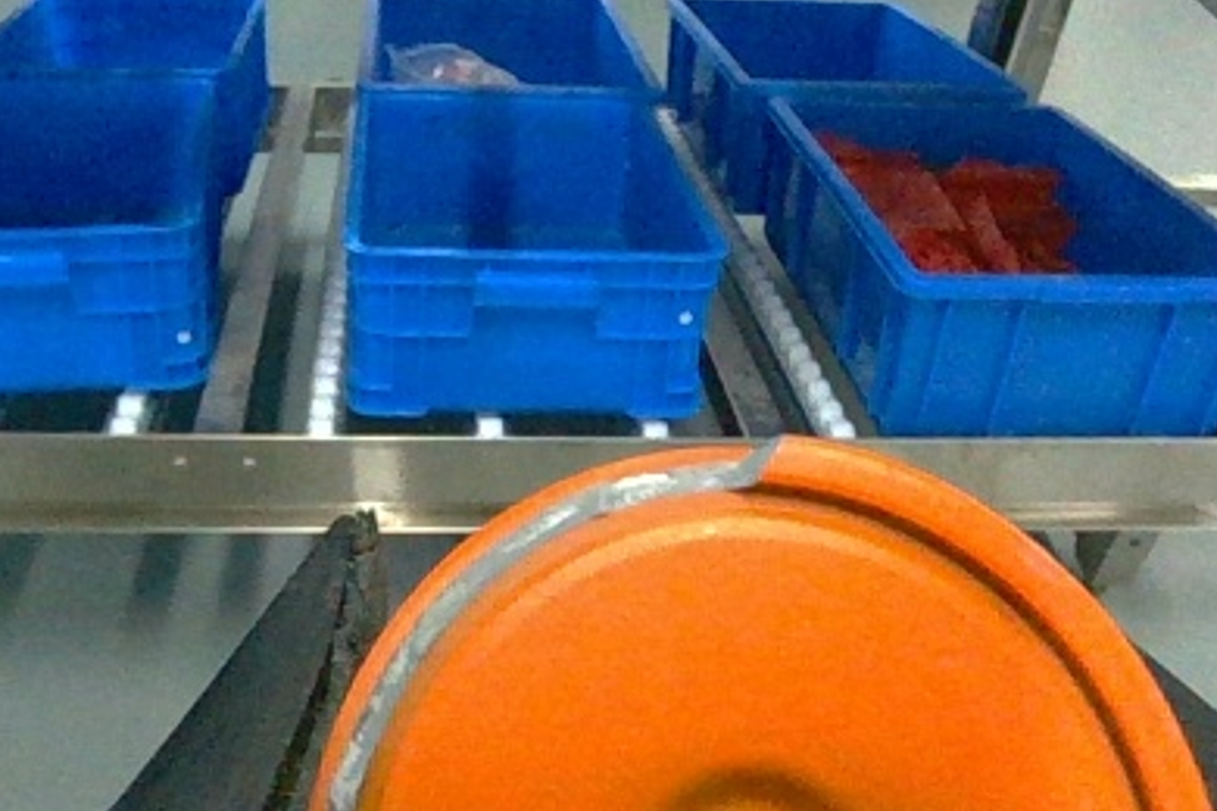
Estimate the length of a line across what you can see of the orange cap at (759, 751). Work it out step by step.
Real span: about 4.5 cm
Endpoints: (326, 751), (1190, 751)
Span in pixels = 1190 - 326 = 864 px
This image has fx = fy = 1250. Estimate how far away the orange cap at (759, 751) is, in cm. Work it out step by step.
Distance from the camera = focal length * real span / span in pixels = 1250 * 4.5 / 864 = 6.5 cm
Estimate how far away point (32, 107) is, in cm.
139.4
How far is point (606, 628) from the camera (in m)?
0.064
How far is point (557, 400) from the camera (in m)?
1.117
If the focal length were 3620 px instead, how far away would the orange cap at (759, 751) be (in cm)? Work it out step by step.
Distance from the camera = focal length * real span / span in pixels = 3620 * 4.5 / 864 = 18.9 cm
